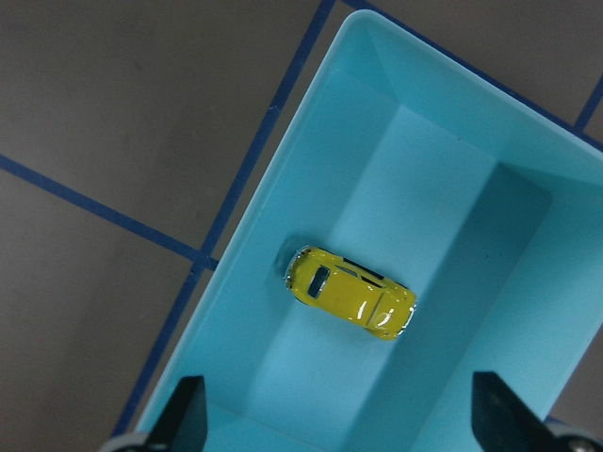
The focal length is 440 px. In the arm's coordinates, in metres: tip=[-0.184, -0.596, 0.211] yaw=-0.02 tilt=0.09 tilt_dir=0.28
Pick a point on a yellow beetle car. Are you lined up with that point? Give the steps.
Yellow beetle car: pixel (323, 280)
Going straight down, the gripper lands at: (298, 280)
Error right in the image ≈ 0.019 m
Error up in the image ≈ 0.001 m
Image right, in the arm's axes = (cos(yaw), sin(yaw)) = (cos(-0.02), sin(-0.02)) = (1.000, -0.020)
Image up, in the arm's axes = (-sin(yaw), cos(yaw)) = (0.020, 1.000)
Move = error right · image right + error up · image up = 0.019 · (1.000, -0.020) + 0.001 · (0.020, 1.000) = (0.019, 0.001) m
Target = tip + move = (-0.184, -0.596) + (0.019, 0.001) = (-0.165, -0.595) m
Length of the move = √(0.019² + 0.001²) = 0.019 m
Lined up (within 0.02 m)? 0.019 < 0.02, so yes
